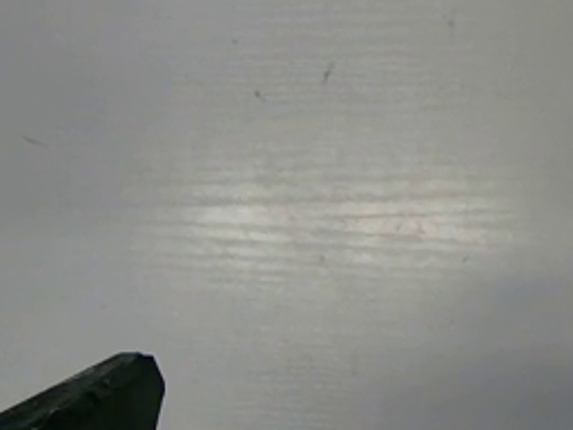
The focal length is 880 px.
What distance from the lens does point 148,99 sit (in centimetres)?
34.8

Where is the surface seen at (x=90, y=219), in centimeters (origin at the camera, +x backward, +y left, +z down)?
(-35.0, 7.3, 0.2)

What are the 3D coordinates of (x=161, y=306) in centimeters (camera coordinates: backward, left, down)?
(-34.2, 4.6, 3.5)

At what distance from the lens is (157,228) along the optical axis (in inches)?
13.55

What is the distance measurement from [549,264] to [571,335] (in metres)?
0.028

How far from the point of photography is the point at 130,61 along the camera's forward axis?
1.151 feet

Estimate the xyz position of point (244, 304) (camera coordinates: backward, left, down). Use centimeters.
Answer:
(-33.5, 1.5, 3.4)

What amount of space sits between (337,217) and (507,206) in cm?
6.3

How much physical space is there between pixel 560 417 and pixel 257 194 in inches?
5.53

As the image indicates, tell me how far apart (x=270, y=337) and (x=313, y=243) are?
3.9 centimetres

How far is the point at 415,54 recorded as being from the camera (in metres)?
0.329

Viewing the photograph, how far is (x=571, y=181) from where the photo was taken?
1.029 ft

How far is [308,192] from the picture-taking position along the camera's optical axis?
333 millimetres

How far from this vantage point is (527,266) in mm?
315

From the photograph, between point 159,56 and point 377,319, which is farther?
point 159,56

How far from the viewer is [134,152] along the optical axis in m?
0.348

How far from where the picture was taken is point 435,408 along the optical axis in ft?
1.043

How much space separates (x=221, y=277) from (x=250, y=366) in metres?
0.035

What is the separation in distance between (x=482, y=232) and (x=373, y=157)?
0.163 ft
